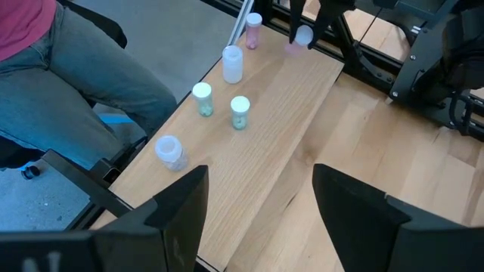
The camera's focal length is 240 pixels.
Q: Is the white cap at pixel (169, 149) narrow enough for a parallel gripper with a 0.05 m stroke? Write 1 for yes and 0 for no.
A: 1
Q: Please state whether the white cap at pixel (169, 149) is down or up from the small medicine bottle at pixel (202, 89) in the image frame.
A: down
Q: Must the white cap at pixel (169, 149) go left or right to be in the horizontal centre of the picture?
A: right
